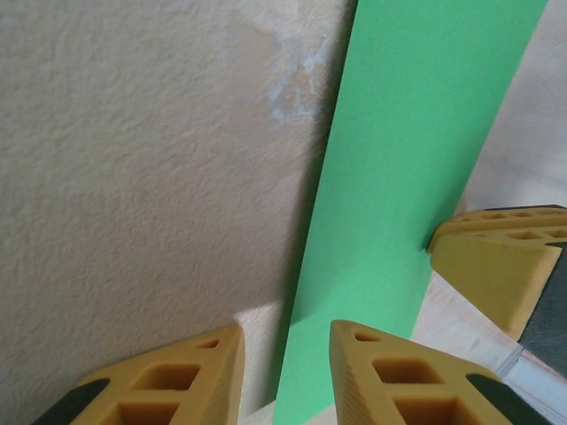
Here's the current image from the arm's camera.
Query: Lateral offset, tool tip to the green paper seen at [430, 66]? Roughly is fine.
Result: right 0.04 m
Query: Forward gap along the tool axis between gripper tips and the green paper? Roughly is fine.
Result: 0.04 m
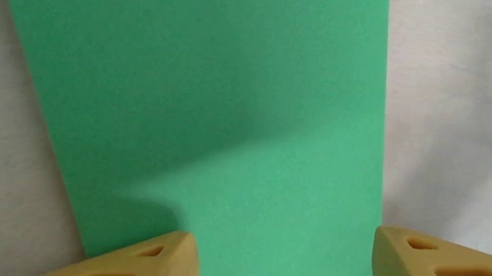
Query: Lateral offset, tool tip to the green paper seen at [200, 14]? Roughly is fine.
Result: left 0.02 m
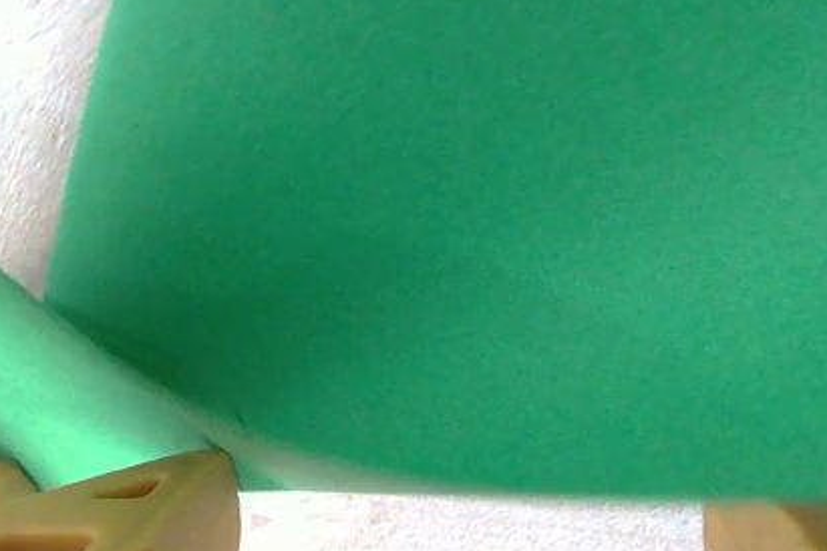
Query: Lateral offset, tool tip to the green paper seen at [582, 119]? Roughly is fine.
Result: right 0.01 m
